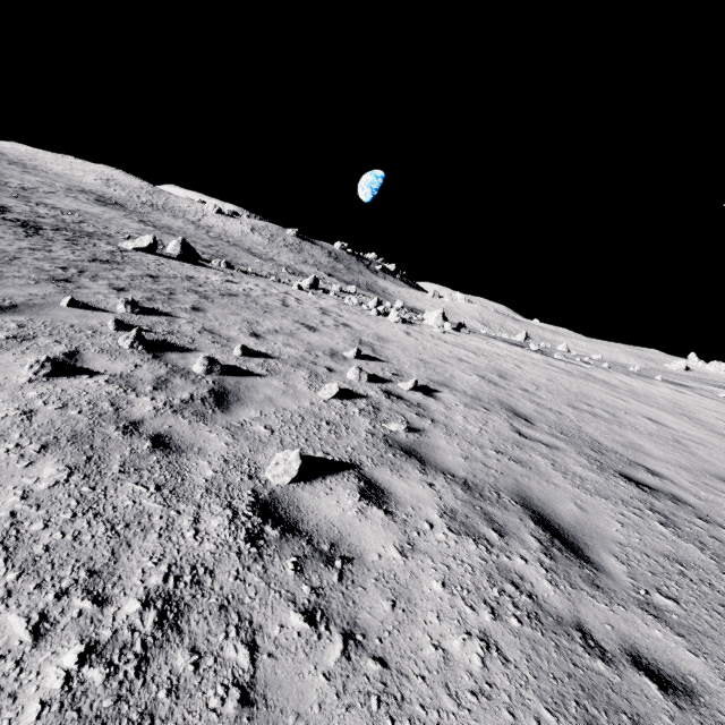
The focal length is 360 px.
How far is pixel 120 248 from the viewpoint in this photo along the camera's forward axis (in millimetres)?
19125

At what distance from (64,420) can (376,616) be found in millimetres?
3165

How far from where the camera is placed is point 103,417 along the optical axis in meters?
3.51

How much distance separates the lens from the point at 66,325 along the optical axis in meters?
5.70

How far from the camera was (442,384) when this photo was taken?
8430mm

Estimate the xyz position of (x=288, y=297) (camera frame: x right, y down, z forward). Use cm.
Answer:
(-380, -334, 1858)

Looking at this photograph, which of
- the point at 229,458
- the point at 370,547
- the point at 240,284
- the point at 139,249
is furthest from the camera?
the point at 139,249

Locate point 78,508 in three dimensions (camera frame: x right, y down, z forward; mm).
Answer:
(-1891, 970, 2416)

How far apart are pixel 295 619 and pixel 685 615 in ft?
10.9

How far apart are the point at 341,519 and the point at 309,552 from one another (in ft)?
1.58

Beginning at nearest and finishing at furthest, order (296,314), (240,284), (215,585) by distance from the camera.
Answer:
1. (215,585)
2. (296,314)
3. (240,284)

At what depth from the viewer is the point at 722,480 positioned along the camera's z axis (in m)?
6.91

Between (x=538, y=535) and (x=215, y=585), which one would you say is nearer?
(x=215, y=585)

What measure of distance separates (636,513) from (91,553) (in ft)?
18.9

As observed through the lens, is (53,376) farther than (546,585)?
Yes

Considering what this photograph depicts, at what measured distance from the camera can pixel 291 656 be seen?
1.88 metres

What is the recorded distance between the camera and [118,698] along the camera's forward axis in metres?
1.54

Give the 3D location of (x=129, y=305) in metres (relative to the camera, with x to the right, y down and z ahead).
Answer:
(-4.81, -1.18, 7.49)

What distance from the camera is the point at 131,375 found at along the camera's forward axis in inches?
180

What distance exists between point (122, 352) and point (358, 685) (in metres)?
5.15

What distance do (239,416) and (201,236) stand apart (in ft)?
199

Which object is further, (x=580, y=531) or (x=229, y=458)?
(x=580, y=531)

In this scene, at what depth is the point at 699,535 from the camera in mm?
4559
